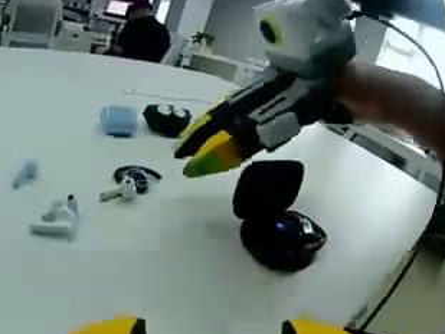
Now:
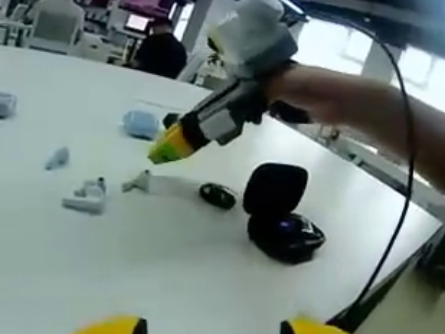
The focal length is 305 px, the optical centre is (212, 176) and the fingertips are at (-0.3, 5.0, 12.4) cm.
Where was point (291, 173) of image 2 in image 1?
[286, 169]
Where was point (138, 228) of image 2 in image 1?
[120, 242]
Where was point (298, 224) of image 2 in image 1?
[296, 225]
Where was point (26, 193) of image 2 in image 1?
out of view
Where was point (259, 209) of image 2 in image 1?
[252, 213]
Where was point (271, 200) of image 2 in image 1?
[265, 202]
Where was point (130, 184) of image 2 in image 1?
[109, 194]
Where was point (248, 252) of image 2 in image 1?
[242, 258]
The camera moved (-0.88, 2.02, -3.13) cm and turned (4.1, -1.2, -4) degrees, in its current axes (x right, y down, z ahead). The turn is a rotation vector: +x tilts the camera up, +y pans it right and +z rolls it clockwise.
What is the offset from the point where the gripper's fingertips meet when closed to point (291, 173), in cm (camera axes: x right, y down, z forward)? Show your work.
Match in image 1: (286, 169)
Lens distortion: small
Corrected for the turn = (286, 169) rotated by (-4.1, 1.2, 4) degrees = (292, 196)
Parallax in y = 196 − 173 = 23 px
Pixels from centre = 196 − 176 = 20 px
Depth = (focal length × move down − pixels from centre × move ahead) ÷ parallax = (305 × 2.02 − 20 × (-3.13)) ÷ 23 = (616.1 − (-62.6)) ÷ 23 = 678.7 ÷ 23 = 29.5 cm
Right of the camera ≈ 7.9 cm
Down from the camera ≈ -0.3 cm
From the fingertips = (right, down, depth) − fingertips = (7.9, -0.3, 29.5) − (-0.3, 5.0, 12.4) = (8.2, -5.3, 17.1) cm
Would the fingertips close on that exact spot? no
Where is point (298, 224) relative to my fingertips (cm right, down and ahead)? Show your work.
Match in image 1: (296, 225)
Lens distortion: small
Corrected for the turn = (296, 225) rotated by (-4.1, 1.2, 4) degrees = (300, 254)
Parallax in y = 254 − 224 = 30 px
Pixels from centre = 254 − 176 = 78 px
Depth = (focal length × move down − pixels from centre × move ahead) ÷ parallax = (305 × 2.02 − 78 × (-3.13)) ÷ 30 = (616.1 − (-244.14)) ÷ 30 = 860.24 ÷ 30 = 28.7 cm
Right of the camera ≈ 8.4 cm
Down from the camera ≈ 4.7 cm
From the fingertips = (right, down, depth) − fingertips = (8.4, 4.7, 28.7) − (-0.3, 5.0, 12.4) = (8.7, -0.3, 16.3) cm
Would the fingertips close on that exact spot? no
